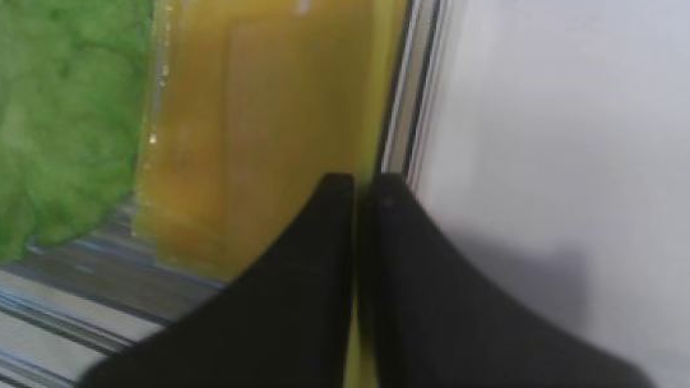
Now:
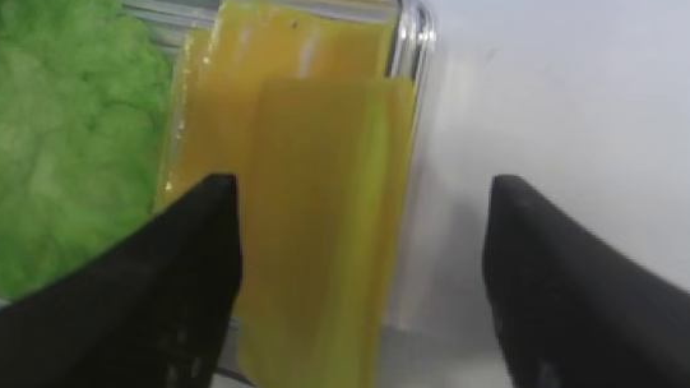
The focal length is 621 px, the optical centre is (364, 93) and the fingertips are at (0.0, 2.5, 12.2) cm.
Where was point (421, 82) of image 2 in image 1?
[444, 19]
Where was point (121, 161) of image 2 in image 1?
[99, 111]
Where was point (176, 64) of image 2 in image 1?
[157, 0]
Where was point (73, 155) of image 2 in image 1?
[45, 104]
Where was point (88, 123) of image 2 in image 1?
[61, 68]
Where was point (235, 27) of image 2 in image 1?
out of view
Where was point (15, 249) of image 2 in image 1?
out of view
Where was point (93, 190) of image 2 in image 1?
[70, 143]
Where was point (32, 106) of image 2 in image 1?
out of view
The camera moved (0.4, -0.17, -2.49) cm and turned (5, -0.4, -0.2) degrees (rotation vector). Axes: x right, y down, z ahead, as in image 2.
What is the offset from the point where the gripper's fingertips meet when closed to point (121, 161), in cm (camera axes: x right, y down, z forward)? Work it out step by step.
Same point in image 1: (99, 111)
Lens distortion: small
With the camera's turn undone = (99, 111) rotated by (-5, 0.4, 0.2) degrees = (102, 164)
Disparity in x = 102 - 121 = -19 px
Pixels from centre = 102 - 364 = -262 px
Depth = (focal length * move right - pixels from centre * move ahead) / disparity = (621 * 0.4 - (-262) * (-2.49)) / (-19) = (248.4 - 652.38) / (-19) = -403.98 / (-19) = 21.3 cm
Right of the camera = (x - centre x) * depth / focal length = (121 - 364) * 21.3 / 621 = -8.3 cm
Down from the camera = (y - centre y) * depth / focal length = (161 - 93) * 21.3 / 621 = 2.3 cm
From the fingertips = (right, down, depth) - fingertips = (-8.3, 2.3, 21.3) - (0.0, 2.5, 12.2) = (-8.3, -0.2, 9.1) cm
Would the fingertips close on that exact spot? no
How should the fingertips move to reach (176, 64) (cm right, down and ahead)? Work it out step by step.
Same point in image 1: (157, 0)
Lens distortion: small
With the camera's turn undone = (157, 0) rotated by (-5, 0.4, 0.2) degrees = (164, 54)
Disparity in x = 164 - 176 = -12 px
Pixels from centre = 164 - 364 = -200 px
Depth = (focal length * move right - pixels from centre * move ahead) / disparity = (621 * 0.4 - (-200) * (-2.49)) / (-12) = (248.4 - 498) / (-12) = -249.6 / (-12) = 20.8 cm
Right of the camera = (x - centre x) * depth / focal length = (176 - 364) * 20.8 / 621 = -6.3 cm
Down from the camera = (y - centre y) * depth / focal length = (64 - 93) * 20.8 / 621 = -1.0 cm
From the fingertips = (right, down, depth) - fingertips = (-6.3, -1.0, 20.8) - (0.0, 2.5, 12.2) = (-6.3, -3.5, 8.6) cm
Would the fingertips close on that exact spot? no
